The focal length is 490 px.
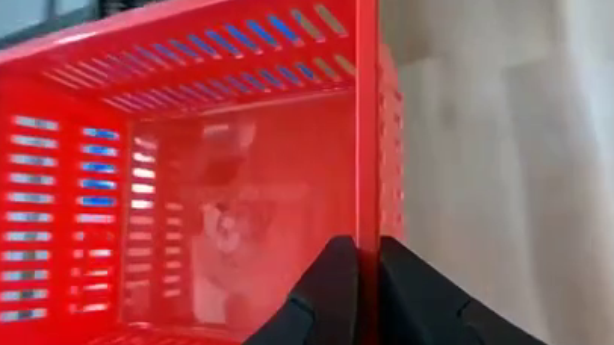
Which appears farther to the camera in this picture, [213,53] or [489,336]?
[213,53]

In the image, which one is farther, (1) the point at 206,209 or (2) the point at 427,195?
(2) the point at 427,195

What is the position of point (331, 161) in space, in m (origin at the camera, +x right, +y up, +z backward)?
(0.009, 0.004, -0.169)

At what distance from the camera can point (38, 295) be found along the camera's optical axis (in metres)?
0.183

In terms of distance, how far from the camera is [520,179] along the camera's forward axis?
30.2 cm

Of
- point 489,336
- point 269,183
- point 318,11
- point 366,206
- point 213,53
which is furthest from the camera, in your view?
point 269,183

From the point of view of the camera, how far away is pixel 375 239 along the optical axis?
0.320 ft

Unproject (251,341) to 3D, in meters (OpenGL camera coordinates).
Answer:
(-0.007, -0.022, -0.063)

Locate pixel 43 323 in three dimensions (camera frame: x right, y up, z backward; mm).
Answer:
(-97, -55, -182)

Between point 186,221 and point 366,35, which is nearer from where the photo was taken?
point 366,35

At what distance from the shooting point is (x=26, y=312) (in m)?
0.179

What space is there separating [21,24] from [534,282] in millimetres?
2359

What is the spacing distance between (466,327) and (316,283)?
0.082 ft

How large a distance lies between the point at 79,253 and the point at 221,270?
0.193 ft

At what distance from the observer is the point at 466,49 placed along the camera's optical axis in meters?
0.335

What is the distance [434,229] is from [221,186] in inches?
6.93

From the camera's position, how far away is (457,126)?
0.326 metres

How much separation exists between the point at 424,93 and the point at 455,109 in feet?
0.086

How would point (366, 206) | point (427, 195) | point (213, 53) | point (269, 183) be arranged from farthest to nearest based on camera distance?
point (427, 195)
point (269, 183)
point (213, 53)
point (366, 206)

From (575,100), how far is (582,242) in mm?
88

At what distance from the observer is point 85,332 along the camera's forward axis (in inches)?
7.61

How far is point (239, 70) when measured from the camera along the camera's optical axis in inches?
6.60

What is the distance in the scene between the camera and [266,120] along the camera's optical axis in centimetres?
18.6
